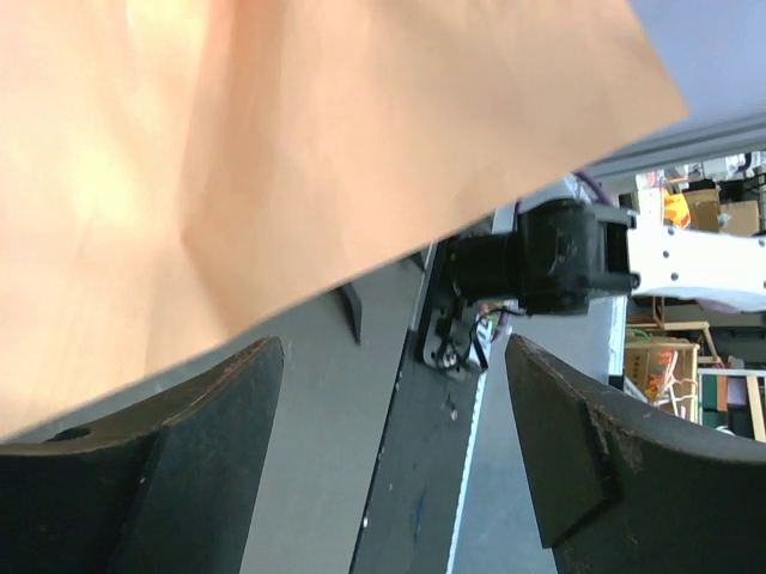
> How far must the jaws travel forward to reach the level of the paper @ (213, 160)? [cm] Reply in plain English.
The approach depth from the fingertips to the paper @ (213, 160) is about 13.8 cm.
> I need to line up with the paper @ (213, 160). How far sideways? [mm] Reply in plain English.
Lining my fingers up with the paper @ (213, 160) takes a sideways move of 100 mm to the left.
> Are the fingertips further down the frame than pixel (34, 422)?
No.
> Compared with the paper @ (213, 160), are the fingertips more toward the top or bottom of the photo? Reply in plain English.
The fingertips are nearer the bottom of the photo than the paper @ (213, 160).
